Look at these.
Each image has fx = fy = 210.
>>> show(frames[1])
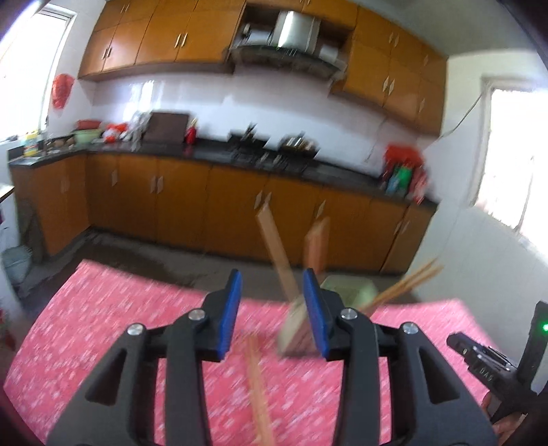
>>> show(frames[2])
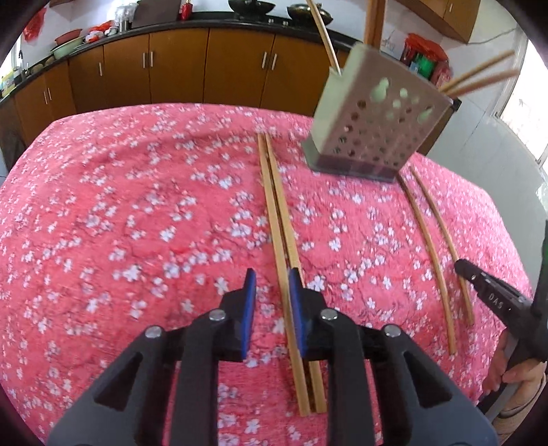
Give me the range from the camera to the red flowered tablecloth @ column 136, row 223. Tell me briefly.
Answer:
Around 0.5 ft.
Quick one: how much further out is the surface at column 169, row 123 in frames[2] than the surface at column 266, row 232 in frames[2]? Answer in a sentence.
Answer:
The surface at column 169, row 123 in frames[2] sits 0.2 ft further back.
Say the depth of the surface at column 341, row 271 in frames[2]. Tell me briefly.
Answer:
0.5 ft.
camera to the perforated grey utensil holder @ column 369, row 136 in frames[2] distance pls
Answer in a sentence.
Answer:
I'd say 0.6 ft.
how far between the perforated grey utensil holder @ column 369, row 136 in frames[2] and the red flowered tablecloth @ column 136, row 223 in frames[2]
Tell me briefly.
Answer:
About 0.8 ft.
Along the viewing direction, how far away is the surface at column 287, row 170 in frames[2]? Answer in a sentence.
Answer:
The depth is 0.7 ft.
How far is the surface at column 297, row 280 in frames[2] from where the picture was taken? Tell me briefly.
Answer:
Somewhere near 0.4 ft.
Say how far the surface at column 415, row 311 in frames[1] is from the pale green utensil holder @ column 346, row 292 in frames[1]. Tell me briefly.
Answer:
Just about 1.3 ft.
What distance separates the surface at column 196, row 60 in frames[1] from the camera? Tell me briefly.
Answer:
Roughly 3.7 ft.
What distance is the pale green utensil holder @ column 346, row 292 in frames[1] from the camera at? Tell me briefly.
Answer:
Maybe 1.1 ft.
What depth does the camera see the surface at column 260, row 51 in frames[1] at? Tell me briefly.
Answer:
Roughly 3.6 ft from the viewpoint.
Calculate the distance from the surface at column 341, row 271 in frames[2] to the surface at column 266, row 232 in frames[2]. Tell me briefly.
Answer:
Around 0.2 ft, point to point.
